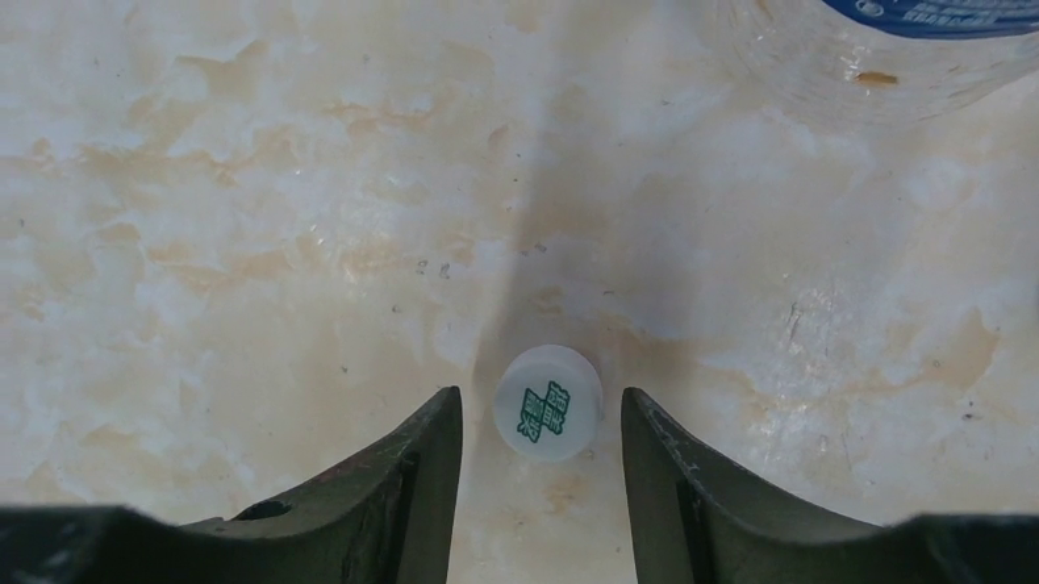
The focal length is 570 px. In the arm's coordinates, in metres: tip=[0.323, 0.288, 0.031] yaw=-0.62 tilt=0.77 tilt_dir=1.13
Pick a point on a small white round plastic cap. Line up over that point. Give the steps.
Small white round plastic cap: pixel (549, 404)
Going straight down, the gripper lands at: (544, 396)
Offset right in the picture ≈ 0.001 m
Offset up in the picture ≈ -0.002 m
Picture right, in the arm's axes = (cos(yaw), sin(yaw)) = (cos(-0.62), sin(-0.62)) = (0.814, -0.581)
Picture up, in the arm's axes = (-sin(yaw), cos(yaw)) = (0.581, 0.814)
Move = offset right * picture right + offset up * picture up = 0.001 * (0.814, -0.581) + (-0.002) * (0.581, 0.814) = (0.000, -0.002) m
New position = tip + move = (0.323, 0.288) + (0.000, -0.002) = (0.323, 0.286) m
Length of the move = sqrt(0.000^2 + (-0.002)^2) = 0.002 m
Lined up before the move (within 0.02 m)? 0.002 < 0.02, so yes
